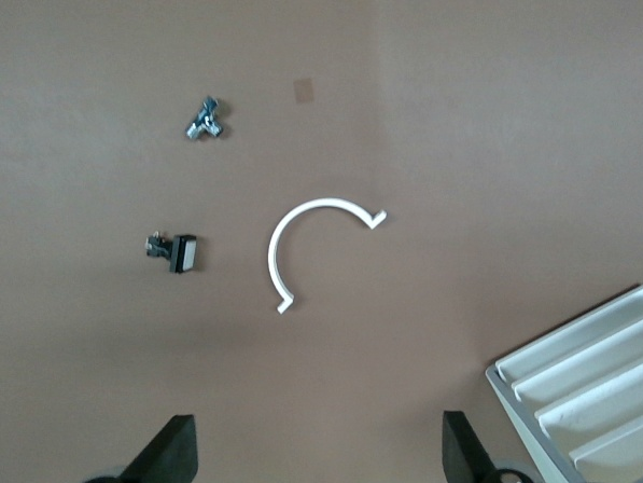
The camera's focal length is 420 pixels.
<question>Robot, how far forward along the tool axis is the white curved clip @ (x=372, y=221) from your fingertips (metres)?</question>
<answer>0.403 metres.</answer>
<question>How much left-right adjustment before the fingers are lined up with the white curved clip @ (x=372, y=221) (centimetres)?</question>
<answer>Right: 4.2 centimetres.</answer>
